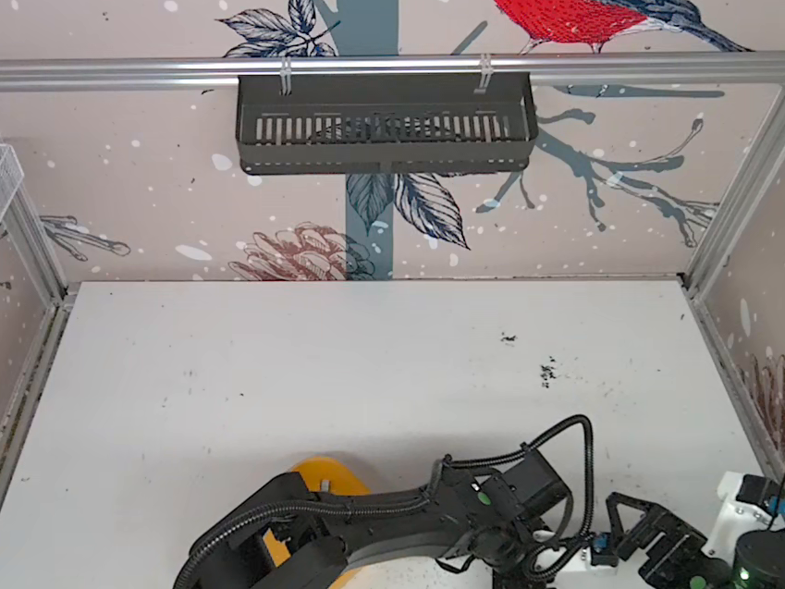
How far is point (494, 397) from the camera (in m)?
1.088
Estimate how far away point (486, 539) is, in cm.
66.2
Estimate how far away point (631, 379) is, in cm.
110.1
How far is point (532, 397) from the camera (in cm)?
107.9
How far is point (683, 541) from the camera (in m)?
0.630
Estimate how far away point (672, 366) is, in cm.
110.8
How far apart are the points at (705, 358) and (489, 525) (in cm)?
67.8
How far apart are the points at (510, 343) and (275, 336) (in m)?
0.402
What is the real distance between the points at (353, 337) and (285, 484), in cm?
61.5
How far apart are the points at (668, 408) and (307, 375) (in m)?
0.576
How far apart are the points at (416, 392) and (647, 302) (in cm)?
47.1
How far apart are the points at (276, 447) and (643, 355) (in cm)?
63.1
